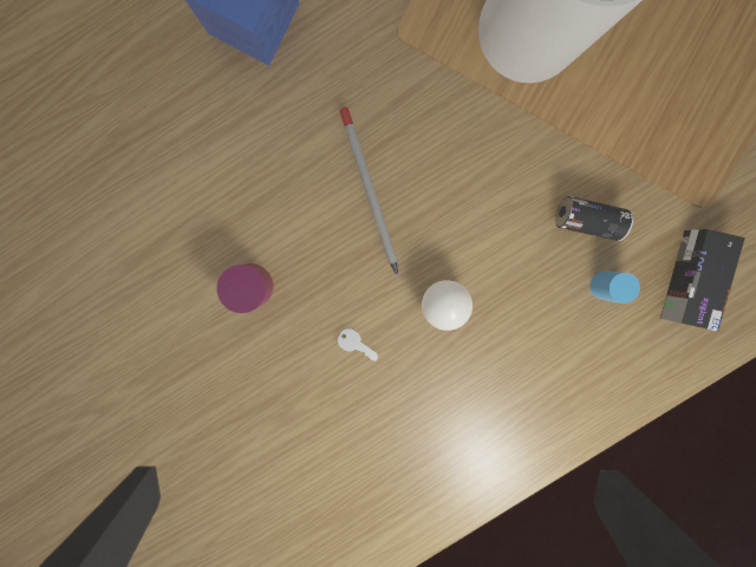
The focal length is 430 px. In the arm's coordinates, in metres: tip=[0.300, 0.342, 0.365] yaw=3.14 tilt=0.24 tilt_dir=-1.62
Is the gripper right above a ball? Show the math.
Ball: at (447, 305)
Spot straight below the gripper: (363, 309)
Error right in the image ≈ 0.063 m
Error up in the image ≈ 0.008 m
Image right, in the arm's axes = (cos(yaw), sin(yaw)) = (cos(3.14), sin(3.14)) = (-1.000, 0.002)
Image up, in the arm's axes = (-sin(yaw), cos(yaw)) = (-0.002, -1.000)
Move = error right * image right + error up * image up = 0.063 * (-1.000, 0.002) + 0.008 * (-0.002, -1.000) = (-0.063, -0.008) m
Goal = tip + move = (0.300, 0.342) + (-0.063, -0.008) = (0.237, 0.334) m
Length of the move = sqrt((-0.063)^2 + (-0.008)^2) = 0.064 m
Lined up (within 0.02 m)? 0.064 >= 0.02, so no
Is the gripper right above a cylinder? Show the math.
Cylinder: at (245, 287)
Spot straight below the gripper: (363, 309)
Error right in the image ≈ -0.091 m
Error up in the image ≈ 0.020 m
Image right, in the arm's axes = (cos(yaw), sin(yaw)) = (cos(3.14), sin(3.14)) = (-1.000, 0.002)
Image up, in the arm's axes = (-sin(yaw), cos(yaw)) = (-0.002, -1.000)
Move = error right * image right + error up * image up = -0.091 * (-1.000, 0.002) + 0.020 * (-0.002, -1.000) = (0.091, -0.020) m
Goal = tip + move = (0.300, 0.342) + (0.091, -0.020) = (0.391, 0.322) m
Length of the move = sqrt(0.091^2 + (-0.020)^2) = 0.093 m
Lined up (within 0.02 m)? 0.093 >= 0.02, so no
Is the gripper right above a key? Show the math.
Key: at (354, 343)
Spot straight below the gripper: (363, 309)
Error right in the image ≈ -0.007 m
Error up in the image ≈ -0.029 m
Image right, in the arm's axes = (cos(yaw), sin(yaw)) = (cos(3.14), sin(3.14)) = (-1.000, 0.002)
Image up, in the arm's axes = (-sin(yaw), cos(yaw)) = (-0.002, -1.000)
Move = error right * image right + error up * image up = -0.007 * (-1.000, 0.002) + (-0.029) * (-0.002, -1.000) = (0.007, 0.029) m
Goal = tip + move = (0.300, 0.342) + (0.007, 0.029) = (0.307, 0.371) m
Length of the move = sqrt(0.007^2 + 0.029^2) = 0.030 m
Lined up (within 0.02 m)? 0.030 >= 0.02, so no
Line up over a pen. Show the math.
Pen: at (369, 188)
Spot straight below the gripper: (363, 309)
Error right in the image ≈ 0.004 m
Error up in the image ≈ 0.099 m
Image right, in the arm's axes = (cos(yaw), sin(yaw)) = (cos(3.14), sin(3.14)) = (-1.000, 0.002)
Image up, in the arm's axes = (-sin(yaw), cos(yaw)) = (-0.002, -1.000)
Move = error right * image right + error up * image up = 0.004 * (-1.000, 0.002) + 0.099 * (-0.002, -1.000) = (-0.004, -0.099) m
Goal = tip + move = (0.300, 0.342) + (-0.004, -0.099) = (0.296, 0.243) m
Length of the move = sqrt((-0.004)^2 + (-0.099)^2) = 0.099 m
Lined up before the move (within 0.02 m)? 0.099 >= 0.02, so no
